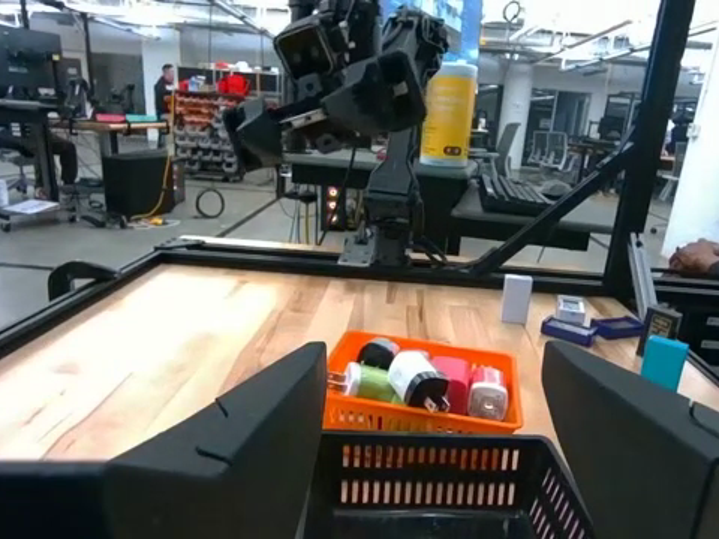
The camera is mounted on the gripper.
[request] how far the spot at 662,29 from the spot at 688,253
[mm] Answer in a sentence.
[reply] The straight-line distance between the spot at 662,29 and the spot at 688,253 is 812 mm.
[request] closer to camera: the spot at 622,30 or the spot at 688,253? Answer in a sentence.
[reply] Of the spot at 622,30 and the spot at 688,253, the one in front from the camera's view is the spot at 688,253.
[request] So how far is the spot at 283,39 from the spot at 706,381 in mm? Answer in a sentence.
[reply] The 3D distance between the spot at 283,39 and the spot at 706,381 comes to 551 mm.
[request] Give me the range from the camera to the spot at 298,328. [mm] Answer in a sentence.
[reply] The camera sees the spot at 298,328 at a depth of 578 mm.
